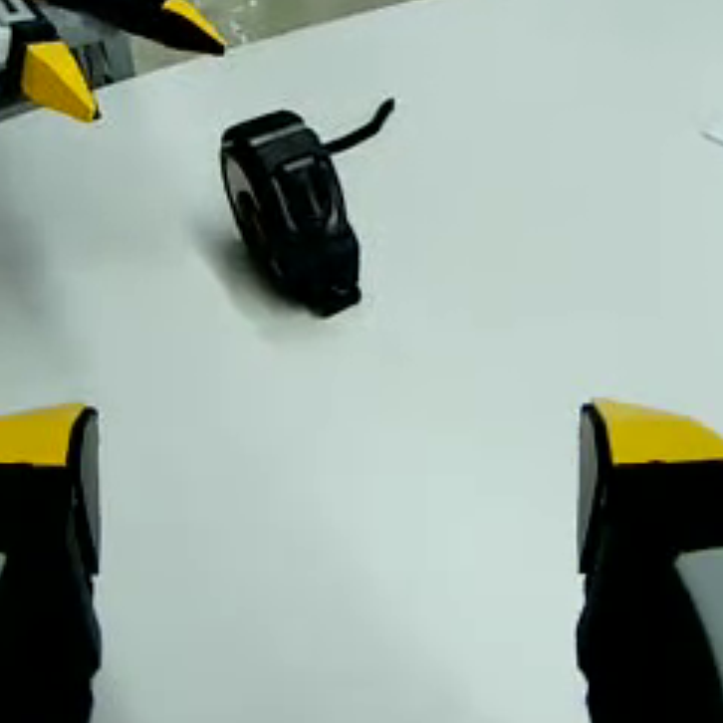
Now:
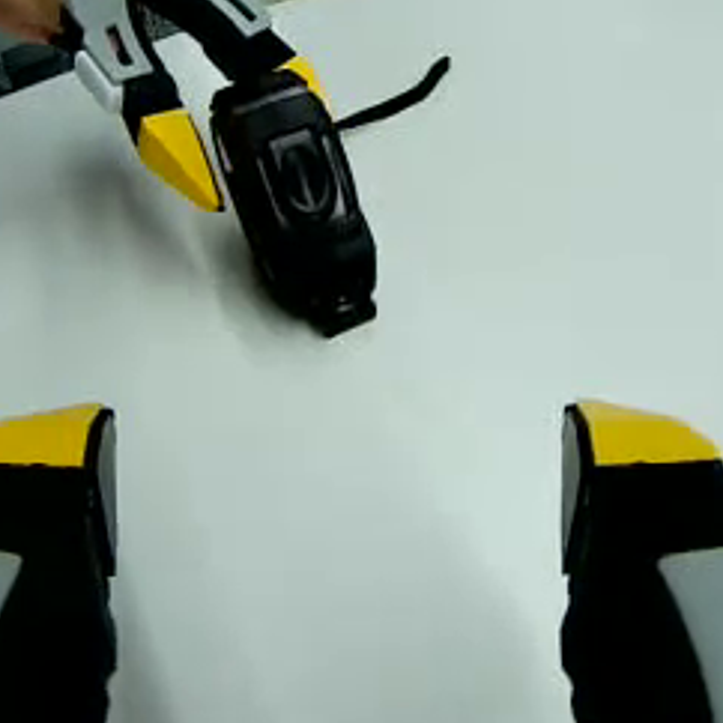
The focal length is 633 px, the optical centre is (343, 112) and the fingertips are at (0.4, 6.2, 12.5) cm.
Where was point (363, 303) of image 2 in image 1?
[352, 289]
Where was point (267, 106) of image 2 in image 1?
[278, 138]
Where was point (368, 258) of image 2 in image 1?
[354, 254]
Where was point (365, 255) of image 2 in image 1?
[352, 252]
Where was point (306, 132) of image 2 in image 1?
[310, 159]
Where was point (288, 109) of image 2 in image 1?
[295, 140]
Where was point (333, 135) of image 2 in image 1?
[328, 161]
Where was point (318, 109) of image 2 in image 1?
[315, 141]
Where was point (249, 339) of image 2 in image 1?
[255, 331]
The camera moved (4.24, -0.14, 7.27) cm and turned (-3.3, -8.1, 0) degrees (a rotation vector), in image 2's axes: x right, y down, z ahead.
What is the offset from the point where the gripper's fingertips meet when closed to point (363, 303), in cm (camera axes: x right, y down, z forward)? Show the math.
Match in image 1: (352, 289)
Lens distortion: small
With the camera's turn undone = (352, 289) rotated by (3.3, 8.1, 0) degrees = (442, 252)
Shift in x = 442 − 363 = 79 px
Pixels from centre = 442 − 343 = 99 px
Depth = (focal length × move right − pixels from centre × move ahead) / shift = (633 × 4.24 − 99 × 7.27) / 79 = (2683.92 − 719.73) / 79 = 1964.19 / 79 = 24.9 cm
Right of the camera ≈ 0.8 cm
Down from the camera ≈ 7.7 cm
Offset = (right, down, depth) − fingertips = (0.8, 7.7, 24.9) − (0.4, 6.2, 12.5) = (0.4, 1.5, 12.4) cm
Between the fingers? no
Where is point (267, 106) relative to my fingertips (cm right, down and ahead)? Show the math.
Match in image 1: (278, 138)
Lens distortion: small
With the camera's turn undone = (278, 138) rotated by (3.3, 8.1, 0) degrees = (368, 101)
Shift in x = 368 − 267 = 101 px
Pixels from centre = 368 − 343 = 25 px
Depth = (focal length × move right − pixels from centre × move ahead) / shift = (633 × 4.24 − 25 × 7.27) / 101 = (2683.92 − 181.75) / 101 = 2502.17 / 101 = 24.8 cm
Right of the camera = (x − centre x) × depth / focal length = (267 − 343) × 24.8 / 633 = -3.0 cm
Down from the camera = (y − centre y) × depth / focal length = (106 − 112) × 24.8 / 633 = -0.2 cm
Offset = (right, down, depth) − fingertips = (-3.0, -0.2, 24.8) − (0.4, 6.2, 12.5) = (-3.4, -6.4, 12.3) cm
Between the fingers? no
